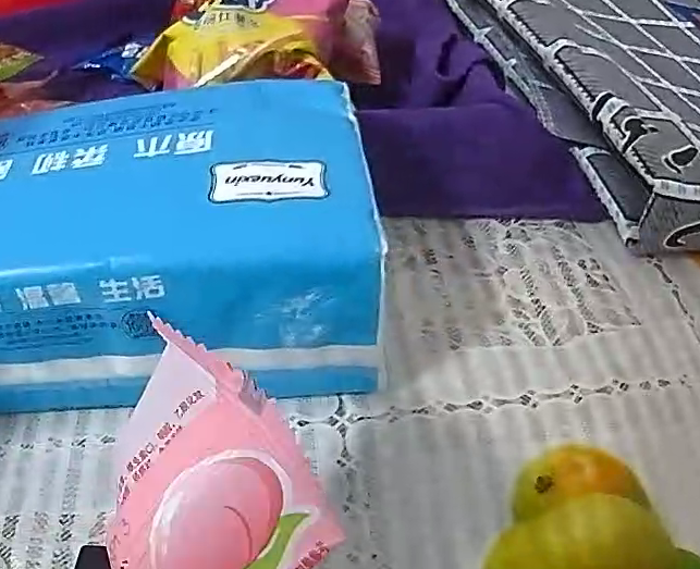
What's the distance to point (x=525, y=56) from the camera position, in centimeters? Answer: I'd say 29.6 centimeters.
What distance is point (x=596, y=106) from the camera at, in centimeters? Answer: 23.4 centimeters from the camera.
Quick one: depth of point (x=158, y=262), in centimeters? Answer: Depth: 14.3 centimeters.
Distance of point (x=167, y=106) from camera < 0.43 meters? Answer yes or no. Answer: Yes
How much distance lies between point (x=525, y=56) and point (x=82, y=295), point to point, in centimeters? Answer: It's about 23.7 centimeters.
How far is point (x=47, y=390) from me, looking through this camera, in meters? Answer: That's 0.168 meters.
